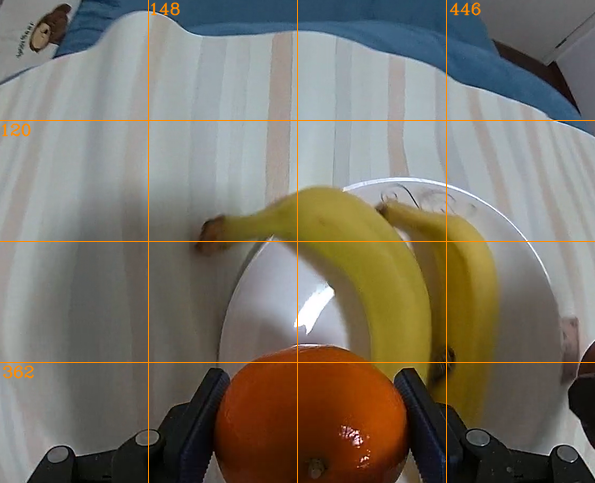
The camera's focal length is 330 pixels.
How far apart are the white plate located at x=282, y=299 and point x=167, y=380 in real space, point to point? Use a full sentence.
The white plate located at x=282, y=299 and point x=167, y=380 are 7.0 centimetres apart.
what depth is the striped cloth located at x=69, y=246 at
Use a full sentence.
The estimated depth of the striped cloth located at x=69, y=246 from the camera is 13.6 centimetres.
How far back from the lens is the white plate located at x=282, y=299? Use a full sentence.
From the viewpoint of this photo, the white plate located at x=282, y=299 is 16.1 centimetres away.
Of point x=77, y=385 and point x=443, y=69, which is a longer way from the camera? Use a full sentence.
Between point x=77, y=385 and point x=443, y=69, the more distant from the lens is point x=443, y=69.
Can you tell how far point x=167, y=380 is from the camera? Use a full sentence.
As far as I can tell, point x=167, y=380 is 13.6 centimetres from the camera.
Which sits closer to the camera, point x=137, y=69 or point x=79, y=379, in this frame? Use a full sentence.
Of point x=137, y=69 and point x=79, y=379, the lower depth value goes to point x=79, y=379.
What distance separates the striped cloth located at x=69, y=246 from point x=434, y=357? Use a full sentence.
Going straight from the striped cloth located at x=69, y=246 to point x=434, y=357 covers 19.2 centimetres.
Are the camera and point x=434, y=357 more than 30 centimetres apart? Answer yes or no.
no
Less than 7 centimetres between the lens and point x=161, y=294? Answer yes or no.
no
